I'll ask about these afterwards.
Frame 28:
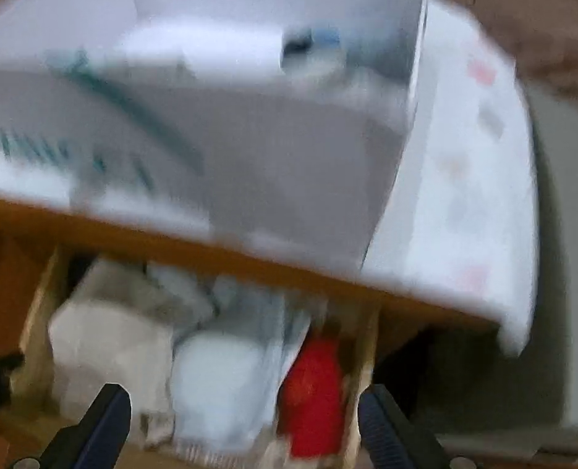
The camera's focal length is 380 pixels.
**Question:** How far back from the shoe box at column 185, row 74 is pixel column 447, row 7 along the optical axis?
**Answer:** That's about 26.4 cm.

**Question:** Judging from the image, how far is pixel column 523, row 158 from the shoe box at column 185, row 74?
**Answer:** They're about 29.1 cm apart.

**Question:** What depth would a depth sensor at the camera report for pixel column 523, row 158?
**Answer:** Looks like 28.7 cm.

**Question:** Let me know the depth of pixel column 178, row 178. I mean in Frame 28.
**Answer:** Pixel column 178, row 178 sits about 19.5 cm away.

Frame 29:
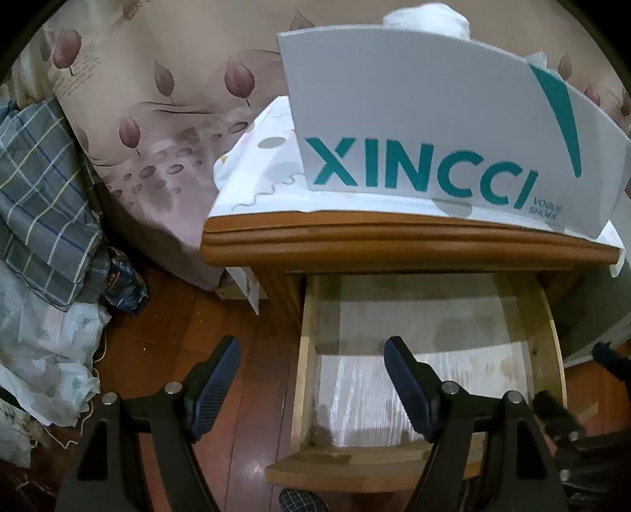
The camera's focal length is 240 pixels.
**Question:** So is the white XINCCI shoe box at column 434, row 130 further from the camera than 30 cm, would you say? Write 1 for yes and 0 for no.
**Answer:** 0

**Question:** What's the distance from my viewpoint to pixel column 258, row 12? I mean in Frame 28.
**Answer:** Its depth is about 31.4 cm.

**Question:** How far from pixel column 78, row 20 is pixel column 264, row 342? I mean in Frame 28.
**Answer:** Looks like 35.1 cm.

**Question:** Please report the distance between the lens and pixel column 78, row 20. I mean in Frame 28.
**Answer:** The depth is 27.0 cm.

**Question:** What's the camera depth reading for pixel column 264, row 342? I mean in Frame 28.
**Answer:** That's 34.3 cm.

